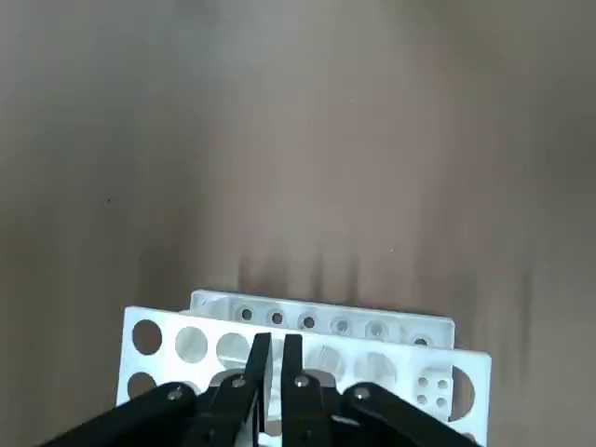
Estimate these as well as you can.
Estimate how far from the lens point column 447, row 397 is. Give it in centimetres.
The depth is 26.6 centimetres.
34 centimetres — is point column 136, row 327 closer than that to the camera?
Yes
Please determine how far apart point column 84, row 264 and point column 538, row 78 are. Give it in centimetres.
Approximately 43.3 centimetres.
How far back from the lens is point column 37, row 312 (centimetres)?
The camera is 36.4 centimetres from point column 37, row 312.
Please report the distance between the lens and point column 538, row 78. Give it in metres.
0.276 metres or so.
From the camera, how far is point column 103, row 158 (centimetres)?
Depth: 35.6 centimetres.
